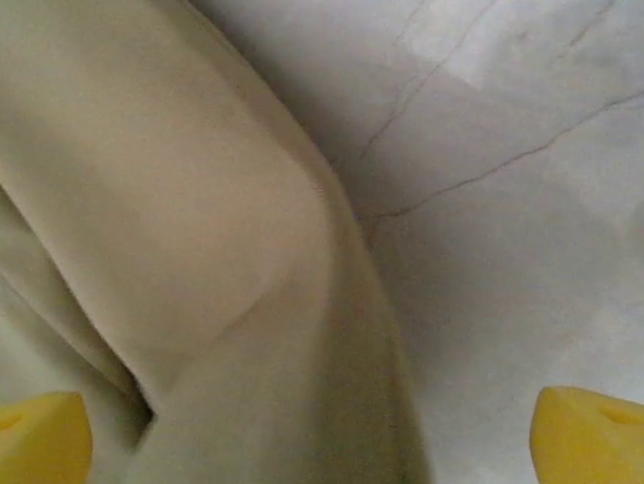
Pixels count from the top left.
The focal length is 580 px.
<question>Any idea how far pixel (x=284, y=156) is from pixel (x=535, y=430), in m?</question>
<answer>0.073 meters</answer>
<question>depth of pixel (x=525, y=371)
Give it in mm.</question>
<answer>134 millimeters</answer>
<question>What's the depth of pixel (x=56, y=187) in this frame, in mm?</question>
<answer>169 millimeters</answer>
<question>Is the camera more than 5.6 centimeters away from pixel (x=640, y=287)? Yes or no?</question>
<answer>yes</answer>
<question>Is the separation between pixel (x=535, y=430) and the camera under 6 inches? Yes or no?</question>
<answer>yes</answer>
